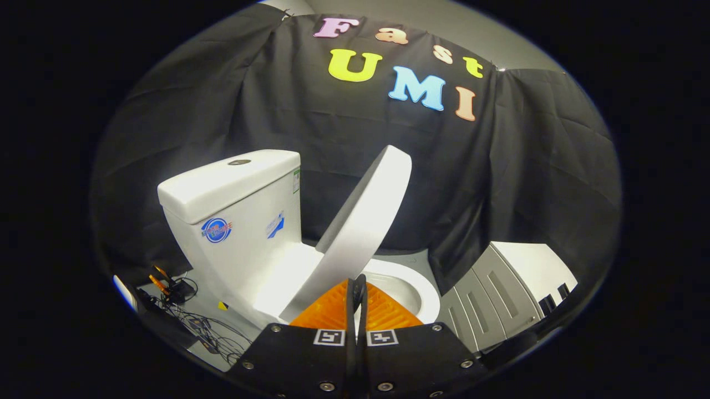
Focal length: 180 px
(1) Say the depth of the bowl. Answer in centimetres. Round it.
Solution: 43 cm
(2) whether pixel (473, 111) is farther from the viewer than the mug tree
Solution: no mug tree in this image
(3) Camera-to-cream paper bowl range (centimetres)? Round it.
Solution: no cream paper bowl in this image
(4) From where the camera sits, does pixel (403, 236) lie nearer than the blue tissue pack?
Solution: not in view
